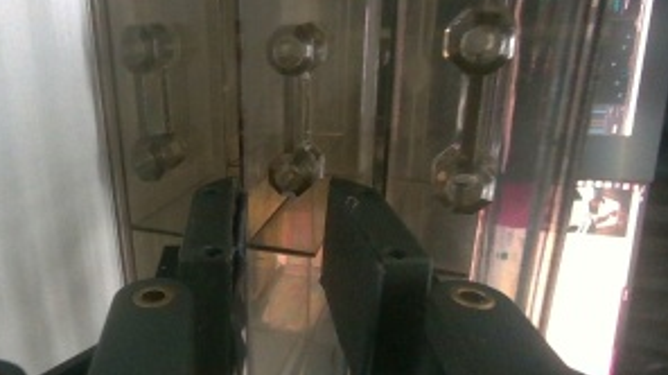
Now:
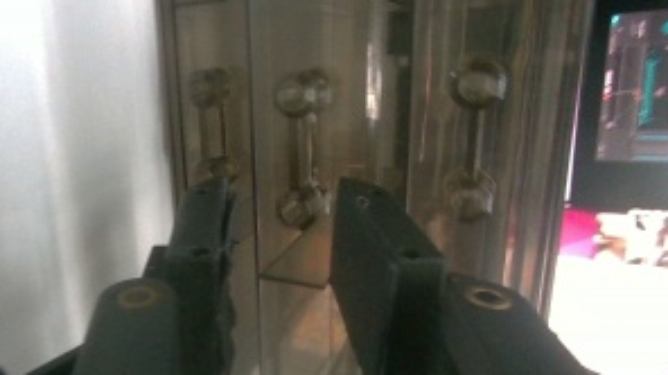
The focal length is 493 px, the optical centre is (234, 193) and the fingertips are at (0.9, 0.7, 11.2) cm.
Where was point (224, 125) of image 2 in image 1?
[167, 94]
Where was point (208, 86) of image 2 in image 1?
[145, 47]
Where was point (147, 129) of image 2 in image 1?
[78, 99]
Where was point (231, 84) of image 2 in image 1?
[175, 44]
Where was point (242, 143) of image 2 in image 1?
[192, 116]
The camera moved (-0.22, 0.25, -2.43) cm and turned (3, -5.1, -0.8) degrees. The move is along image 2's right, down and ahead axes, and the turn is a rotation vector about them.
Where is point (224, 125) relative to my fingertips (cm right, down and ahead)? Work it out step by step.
In image 1: (167, 94)
Lens distortion: small
Without the rotation = (167, 94) rotated by (-3, 5.1, 0.8) degrees = (213, 121)
Parallax in x = 213 − 224 = -11 px
Pixels from centre = 213 − 234 = -21 px
Depth = (focal length × move right − pixels from centre × move ahead) ÷ parallax = (493 × (-0.22) − (-21) × (-2.43)) ÷ (-11) = (-108.46 − 51.03) ÷ (-11) = -159.49 ÷ (-11) = 14.5 cm
Right of the camera = (x − centre x) × depth ÷ focal length = (224 − 234) × 14.5 ÷ 493 = -0.3 cm
Down from the camera = (y − centre y) × depth ÷ focal length = (125 − 193) × 14.5 ÷ 493 = -2.0 cm
Offset = (right, down, depth) − fingertips = (-0.3, -2.0, 14.5) − (0.9, 0.7, 11.2) = (-1.2, -2.7, 3.3) cm
Would closing now pinch that exact spot? no
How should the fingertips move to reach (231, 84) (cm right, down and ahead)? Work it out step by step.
In image 1: (175, 44)
Lens distortion: small
Without the rotation = (175, 44) rotated by (-3, 5.1, 0.8) degrees = (222, 72)
Parallax in y = 72 − 84 = -12 px
Pixels from centre = 72 − 193 = -121 px
Depth = (focal length × move down − pixels from centre × move ahead) ÷ parallax = (493 × 0.25 − (-121) × (-2.43)) ÷ (-12) = (123.25 − 294.03) ÷ (-12) = -170.78 ÷ (-12) = 14.2 cm
Right of the camera = (x − centre x) × depth ÷ focal length = (231 − 234) × 14.2 ÷ 493 = -0.1 cm
Down from the camera = (y − centre y) × depth ÷ focal length = (84 − 193) × 14.2 ÷ 493 = -3.1 cm
Offset = (right, down, depth) − fingertips = (-0.1, -3.1, 14.2) − (0.9, 0.7, 11.2) = (-1.0, -3.8, 3.0) cm
Would closing now pinch that exact spot? no
